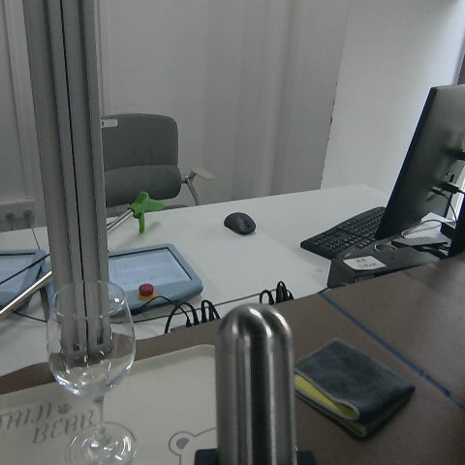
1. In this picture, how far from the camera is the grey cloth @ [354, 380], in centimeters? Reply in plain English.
The distance from the camera to the grey cloth @ [354, 380] is 58.1 centimeters.
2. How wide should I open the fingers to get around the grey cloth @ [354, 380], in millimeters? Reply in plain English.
Side to side, the width of the grey cloth @ [354, 380] is about 126 millimeters.
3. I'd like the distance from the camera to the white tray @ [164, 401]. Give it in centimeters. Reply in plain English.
The estimated depth of the white tray @ [164, 401] from the camera is 54.7 centimeters.
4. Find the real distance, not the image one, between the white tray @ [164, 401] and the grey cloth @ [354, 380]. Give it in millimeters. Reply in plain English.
Measured in 3D, the distance from the white tray @ [164, 401] to the grey cloth @ [354, 380] is 243 millimeters.
